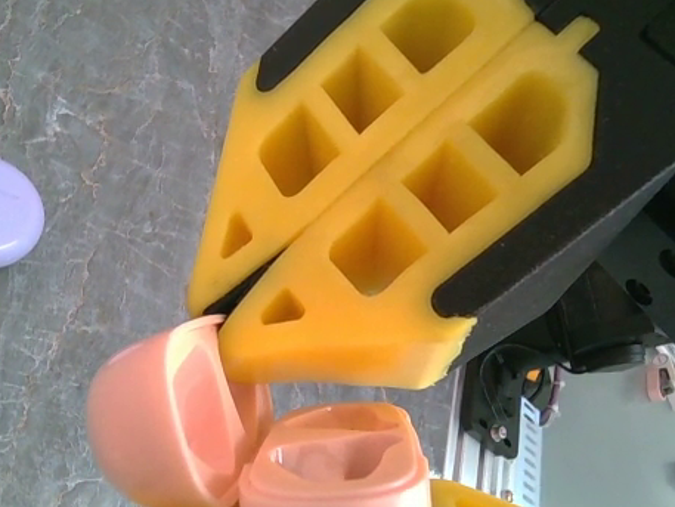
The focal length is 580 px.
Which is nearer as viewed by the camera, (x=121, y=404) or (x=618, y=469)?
(x=121, y=404)

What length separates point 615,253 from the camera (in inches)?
4.84

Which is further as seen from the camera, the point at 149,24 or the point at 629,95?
the point at 149,24

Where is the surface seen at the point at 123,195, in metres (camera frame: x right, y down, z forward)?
(-0.112, -0.030, 0.306)

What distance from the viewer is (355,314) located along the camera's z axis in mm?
74

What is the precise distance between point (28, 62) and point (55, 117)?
0.098ft

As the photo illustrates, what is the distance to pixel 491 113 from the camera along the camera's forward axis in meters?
0.076

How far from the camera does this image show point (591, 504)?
55.4 centimetres

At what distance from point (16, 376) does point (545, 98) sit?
0.789 ft

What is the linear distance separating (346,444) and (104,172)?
27.2cm

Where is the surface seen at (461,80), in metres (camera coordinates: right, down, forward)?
(0.016, -0.022, 0.076)

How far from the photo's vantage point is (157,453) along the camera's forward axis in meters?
0.060

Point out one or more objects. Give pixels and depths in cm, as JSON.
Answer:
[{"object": "pale pink charging case", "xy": [336, 506], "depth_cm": 5.1}]

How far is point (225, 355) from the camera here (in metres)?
0.078

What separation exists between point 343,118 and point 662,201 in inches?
2.65

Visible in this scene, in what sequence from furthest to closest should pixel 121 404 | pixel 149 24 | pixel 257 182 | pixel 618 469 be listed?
pixel 618 469, pixel 149 24, pixel 257 182, pixel 121 404

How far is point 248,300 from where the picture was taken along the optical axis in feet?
0.262

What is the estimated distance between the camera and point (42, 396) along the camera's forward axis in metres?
0.243
